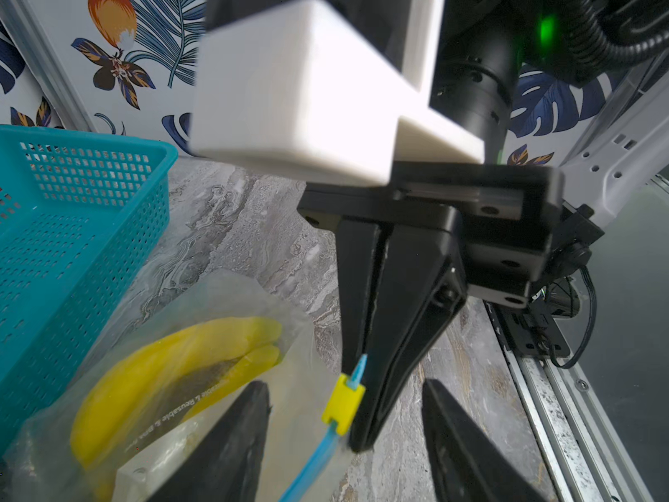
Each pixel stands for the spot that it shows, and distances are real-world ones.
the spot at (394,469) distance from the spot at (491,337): 19.2 centimetres
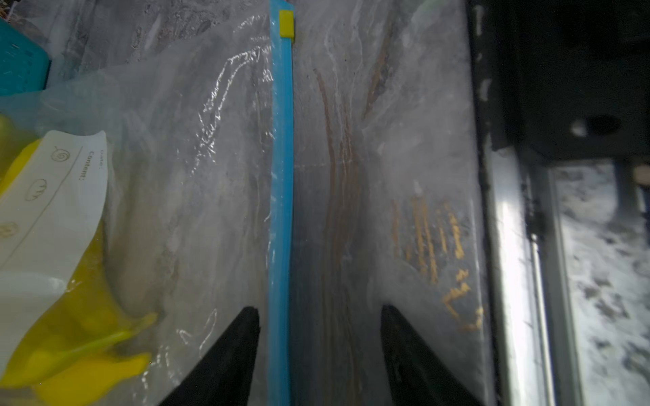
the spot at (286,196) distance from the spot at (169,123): 12.2 centimetres
